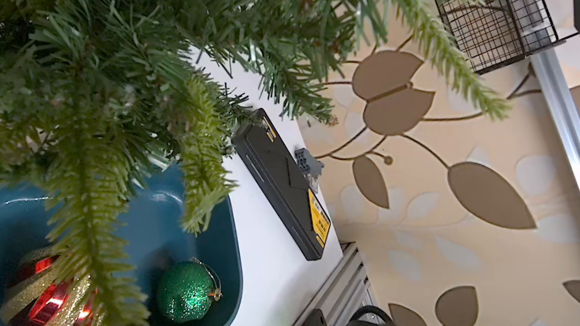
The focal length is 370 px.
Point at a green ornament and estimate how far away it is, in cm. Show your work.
Location: (187, 292)
Edge pixels: (164, 271), (207, 311)
Apparent span = sqrt((207 - 164)^2 + (311 - 271)^2) = 59 px
Real span ≈ 5.7 cm
Depth = focal length * real span / apparent span = 370 * 5.7 / 59 = 35.7 cm
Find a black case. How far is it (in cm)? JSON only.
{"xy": [265, 154], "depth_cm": 58.6}
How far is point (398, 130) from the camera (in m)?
0.712
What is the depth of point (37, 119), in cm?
13.0
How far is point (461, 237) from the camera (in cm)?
68.3
